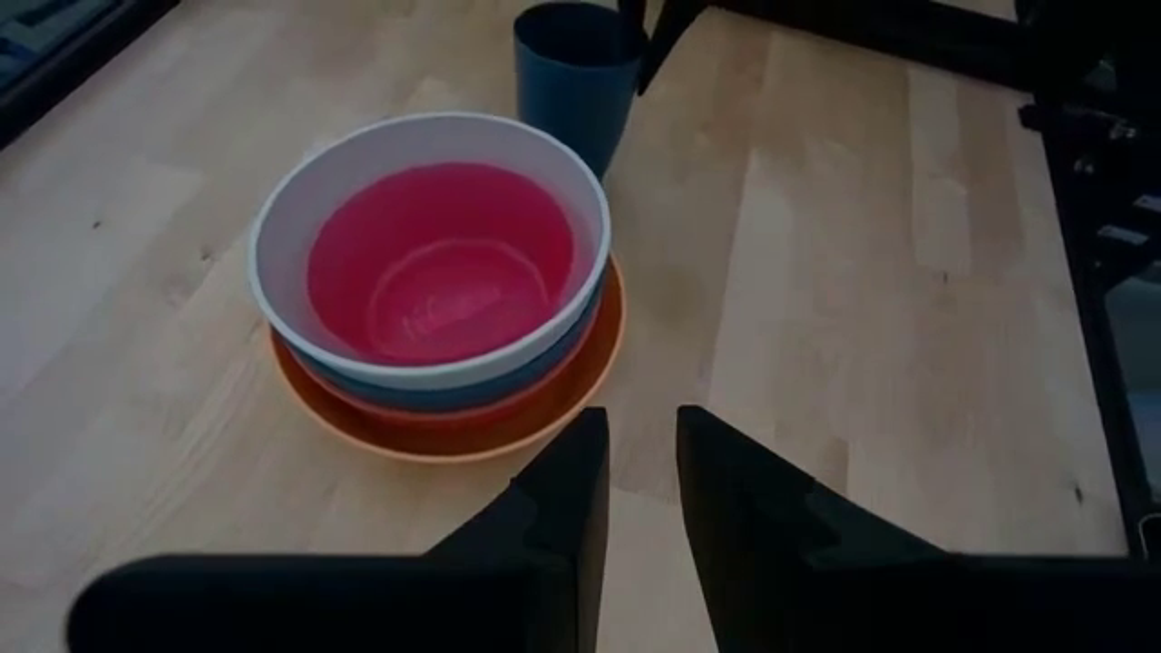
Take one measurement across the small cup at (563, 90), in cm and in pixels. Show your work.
Actual size: about 6.7 cm
Endpoints: (517, 90), (634, 90)
Apparent size = 634 - 517 = 117 px
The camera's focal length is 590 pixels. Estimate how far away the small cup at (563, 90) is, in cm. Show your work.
Distance = focal length * actual size / apparent size = 590 * 6.7 / 117 = 33.8 cm
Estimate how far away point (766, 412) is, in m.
0.35
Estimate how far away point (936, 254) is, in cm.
43.2
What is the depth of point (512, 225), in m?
0.31
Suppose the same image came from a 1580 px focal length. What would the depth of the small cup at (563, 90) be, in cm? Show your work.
Distance = focal length * actual size / apparent size = 1580 * 6.7 / 117 = 90.5 cm
